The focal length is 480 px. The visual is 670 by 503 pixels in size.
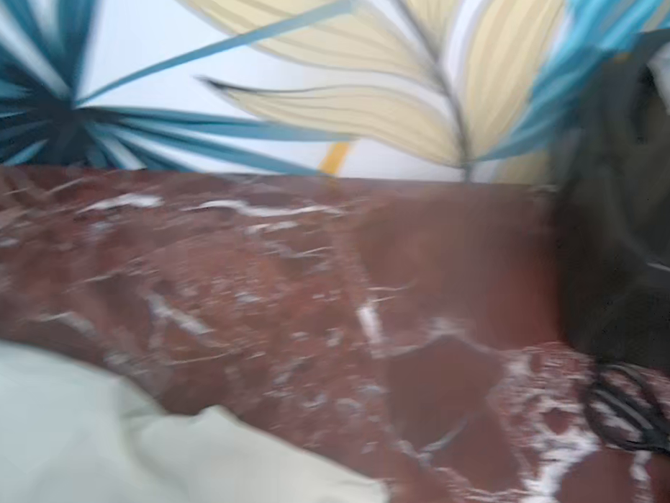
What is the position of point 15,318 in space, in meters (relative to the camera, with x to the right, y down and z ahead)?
(-0.206, 0.044, 0.342)

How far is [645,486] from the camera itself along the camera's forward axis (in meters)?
0.302

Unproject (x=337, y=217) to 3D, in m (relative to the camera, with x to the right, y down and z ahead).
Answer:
(0.005, -0.027, 0.443)

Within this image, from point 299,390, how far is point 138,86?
25.2cm

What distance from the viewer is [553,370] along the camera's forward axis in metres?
0.358

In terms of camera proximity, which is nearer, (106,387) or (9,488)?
(9,488)

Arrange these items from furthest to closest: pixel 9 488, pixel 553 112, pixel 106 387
pixel 553 112 > pixel 106 387 > pixel 9 488

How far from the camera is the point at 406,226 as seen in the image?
1.465 feet

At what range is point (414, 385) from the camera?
337mm

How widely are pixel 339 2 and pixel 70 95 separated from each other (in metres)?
0.212

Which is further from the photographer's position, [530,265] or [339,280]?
[530,265]

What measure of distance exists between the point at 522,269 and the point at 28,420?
1.222 feet

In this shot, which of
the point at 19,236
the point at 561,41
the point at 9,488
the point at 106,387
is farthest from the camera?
the point at 561,41

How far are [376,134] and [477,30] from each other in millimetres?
118

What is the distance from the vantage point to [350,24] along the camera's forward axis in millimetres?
397

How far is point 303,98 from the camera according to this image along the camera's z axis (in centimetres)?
43.3

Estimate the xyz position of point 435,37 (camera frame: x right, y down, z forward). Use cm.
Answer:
(8.6, -16.3, 41.3)

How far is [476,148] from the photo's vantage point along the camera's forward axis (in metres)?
0.492

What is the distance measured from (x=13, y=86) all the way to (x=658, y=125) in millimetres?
453

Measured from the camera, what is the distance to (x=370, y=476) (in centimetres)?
29.0

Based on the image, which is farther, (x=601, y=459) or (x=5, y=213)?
(x=5, y=213)

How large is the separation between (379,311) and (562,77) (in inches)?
10.90

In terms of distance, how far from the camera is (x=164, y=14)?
37.7 cm
